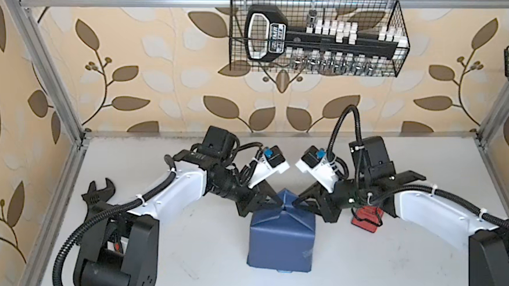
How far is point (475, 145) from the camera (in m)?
1.21
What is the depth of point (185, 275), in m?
0.96
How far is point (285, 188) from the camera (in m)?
0.89
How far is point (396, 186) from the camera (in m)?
0.70
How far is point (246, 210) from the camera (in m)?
0.83
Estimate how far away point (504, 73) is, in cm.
90.7
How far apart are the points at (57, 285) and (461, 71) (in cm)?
105.1
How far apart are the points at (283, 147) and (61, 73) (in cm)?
65.9
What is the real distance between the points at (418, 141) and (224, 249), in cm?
64.1
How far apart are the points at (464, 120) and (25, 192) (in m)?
1.18
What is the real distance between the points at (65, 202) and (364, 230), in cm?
76.0
